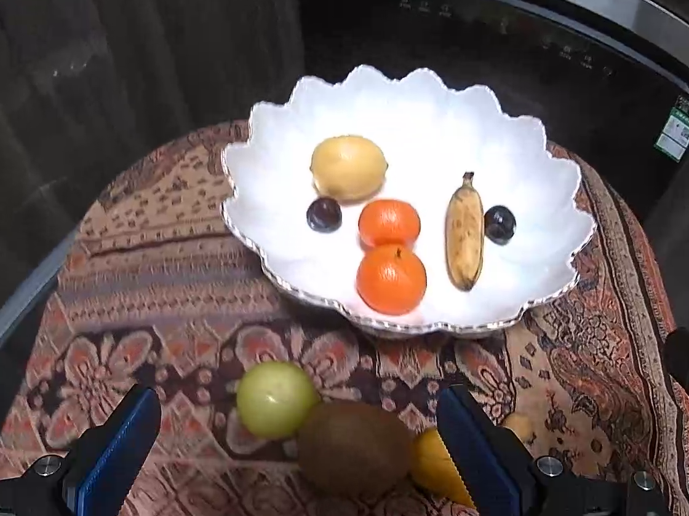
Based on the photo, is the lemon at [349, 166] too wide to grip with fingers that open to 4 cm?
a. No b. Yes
b
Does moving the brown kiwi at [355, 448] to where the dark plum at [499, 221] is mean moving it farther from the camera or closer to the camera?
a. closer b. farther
b
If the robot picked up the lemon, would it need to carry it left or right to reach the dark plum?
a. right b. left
a
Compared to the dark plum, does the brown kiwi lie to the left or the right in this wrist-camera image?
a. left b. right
a
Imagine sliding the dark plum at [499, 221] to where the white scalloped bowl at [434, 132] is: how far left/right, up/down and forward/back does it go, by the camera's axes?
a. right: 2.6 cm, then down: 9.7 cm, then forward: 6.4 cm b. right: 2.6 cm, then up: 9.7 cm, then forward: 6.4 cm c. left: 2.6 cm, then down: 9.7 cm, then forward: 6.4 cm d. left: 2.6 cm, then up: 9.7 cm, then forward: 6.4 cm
d
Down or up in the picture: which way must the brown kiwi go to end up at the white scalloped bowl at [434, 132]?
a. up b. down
a
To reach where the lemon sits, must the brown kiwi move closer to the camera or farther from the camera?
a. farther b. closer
a
